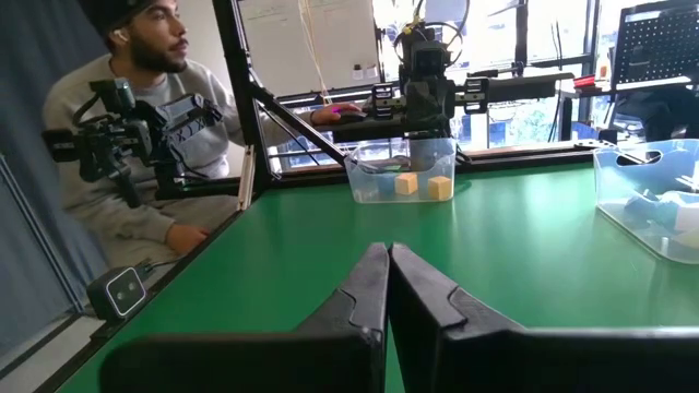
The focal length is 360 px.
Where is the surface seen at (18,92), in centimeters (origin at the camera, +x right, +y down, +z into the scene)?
(-172.3, -53.8, 179.8)

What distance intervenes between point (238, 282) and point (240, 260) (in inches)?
2.50

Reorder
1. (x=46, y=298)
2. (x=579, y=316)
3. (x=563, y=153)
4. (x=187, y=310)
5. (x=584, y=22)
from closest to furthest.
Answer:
(x=579, y=316)
(x=187, y=310)
(x=563, y=153)
(x=46, y=298)
(x=584, y=22)

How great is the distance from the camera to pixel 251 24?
9.705 feet

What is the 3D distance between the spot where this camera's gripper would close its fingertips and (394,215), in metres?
0.496

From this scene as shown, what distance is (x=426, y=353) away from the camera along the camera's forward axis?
0.065 m

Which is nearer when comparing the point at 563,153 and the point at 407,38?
the point at 407,38

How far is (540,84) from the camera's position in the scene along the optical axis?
3.404 ft

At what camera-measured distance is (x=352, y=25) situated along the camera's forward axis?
289.8 centimetres

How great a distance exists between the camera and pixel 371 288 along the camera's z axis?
0.076 meters

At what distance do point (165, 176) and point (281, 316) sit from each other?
2.058ft

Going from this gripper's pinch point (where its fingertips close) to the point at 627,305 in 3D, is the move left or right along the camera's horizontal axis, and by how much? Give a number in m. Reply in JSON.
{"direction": "right", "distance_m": 0.246}

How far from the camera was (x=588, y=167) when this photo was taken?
70.4cm

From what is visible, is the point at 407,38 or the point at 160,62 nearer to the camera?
the point at 407,38

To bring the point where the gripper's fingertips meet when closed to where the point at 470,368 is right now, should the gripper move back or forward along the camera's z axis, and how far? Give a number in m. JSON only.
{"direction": "back", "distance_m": 0.062}

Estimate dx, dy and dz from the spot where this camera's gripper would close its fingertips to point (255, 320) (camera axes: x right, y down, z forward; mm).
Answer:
(-121, 113, 275)

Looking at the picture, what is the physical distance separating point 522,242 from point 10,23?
252.5cm

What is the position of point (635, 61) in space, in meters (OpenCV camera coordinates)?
(1.576, -0.778, 2.013)

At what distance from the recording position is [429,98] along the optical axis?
0.538 meters

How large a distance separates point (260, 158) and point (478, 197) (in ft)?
1.540

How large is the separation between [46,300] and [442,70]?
2.391 metres

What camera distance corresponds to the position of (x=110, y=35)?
74.7 centimetres

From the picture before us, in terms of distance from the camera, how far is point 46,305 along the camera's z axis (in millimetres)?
1914

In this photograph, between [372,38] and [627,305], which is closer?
[627,305]

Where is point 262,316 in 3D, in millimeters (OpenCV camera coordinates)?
(-104, 129, 391)

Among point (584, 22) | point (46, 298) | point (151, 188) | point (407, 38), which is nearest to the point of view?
point (407, 38)
